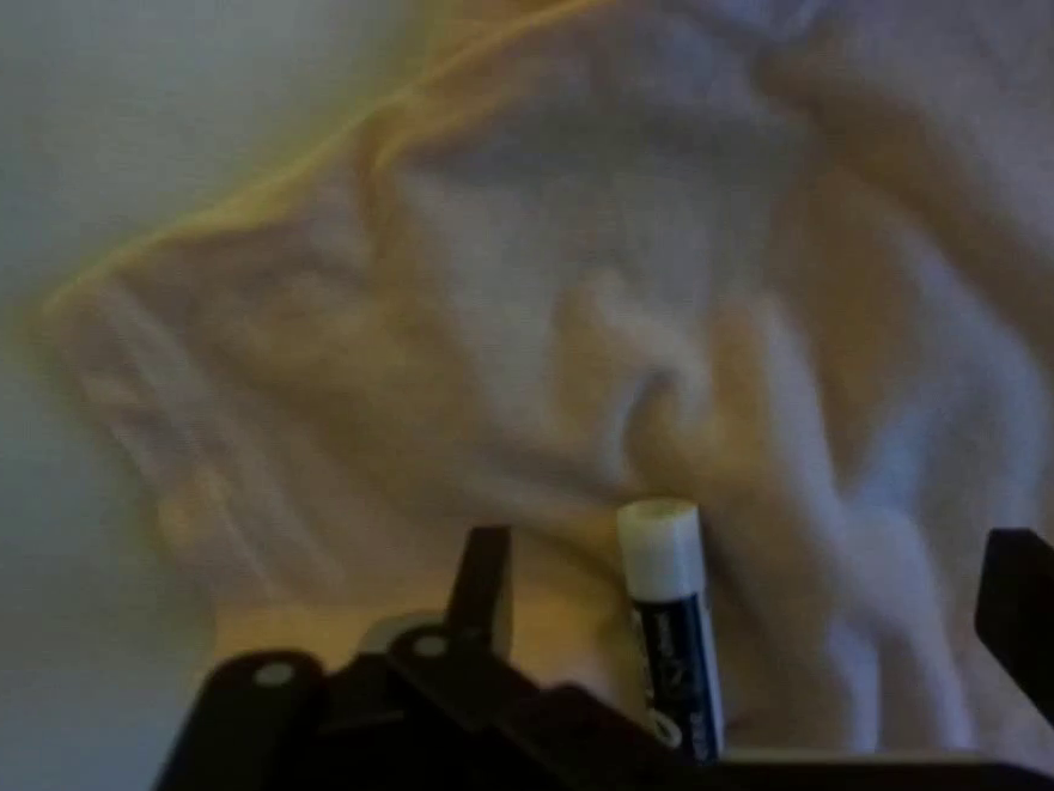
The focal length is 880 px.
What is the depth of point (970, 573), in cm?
20.5
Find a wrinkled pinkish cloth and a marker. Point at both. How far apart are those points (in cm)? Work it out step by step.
Wrinkled pinkish cloth: at (890, 360), depth ≈ 19.2 cm
Marker: at (675, 658), depth ≈ 21.2 cm
Gap in the image plane ≈ 8.3 cm
Depth gap = 21.2 − 19.2 = 2.0 cm
Straight-line distance = √(gap in the image plane² + depth gap²) = √(8.3² + 2.0²) = 8.5 cm
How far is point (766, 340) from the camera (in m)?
0.199
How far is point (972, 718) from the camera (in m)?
0.214
